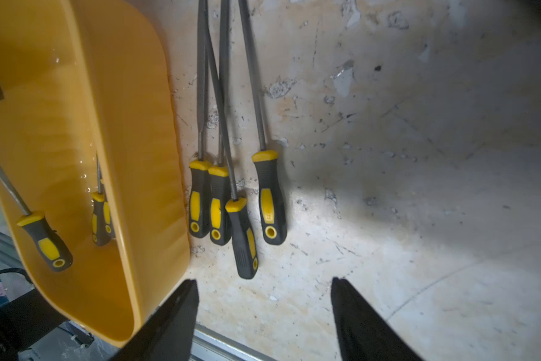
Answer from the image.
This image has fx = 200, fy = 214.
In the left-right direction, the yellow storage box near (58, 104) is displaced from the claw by 7.8 in left.
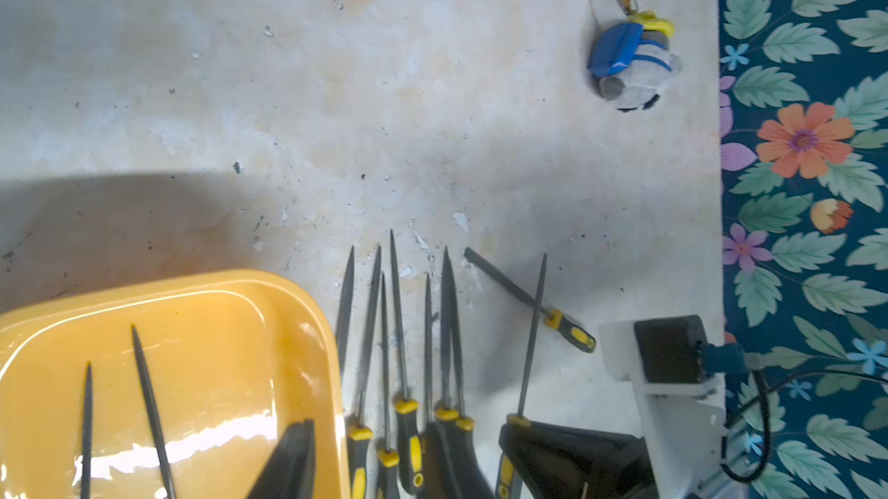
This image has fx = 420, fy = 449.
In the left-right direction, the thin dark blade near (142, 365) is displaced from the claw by 5.1 in left.
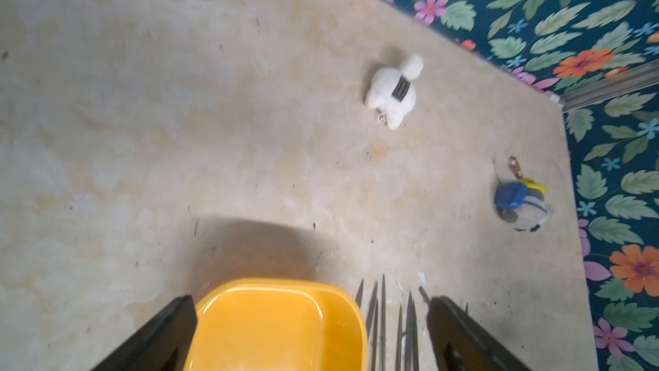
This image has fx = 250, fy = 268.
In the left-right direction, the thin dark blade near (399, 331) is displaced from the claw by 4.2 in right.
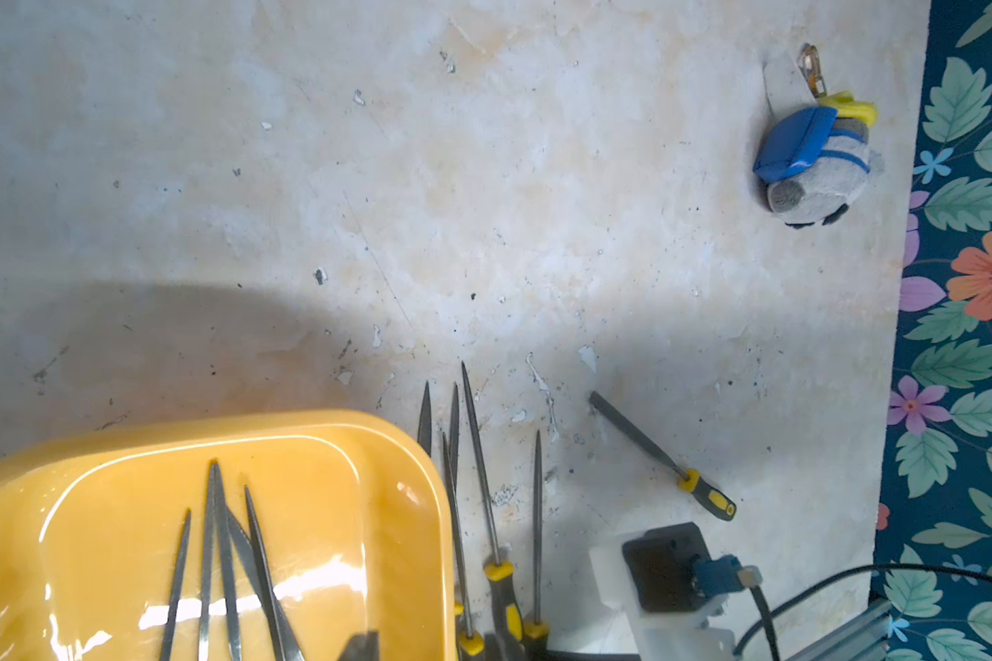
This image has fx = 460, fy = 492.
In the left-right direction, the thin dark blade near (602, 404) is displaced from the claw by 4.2 in right.
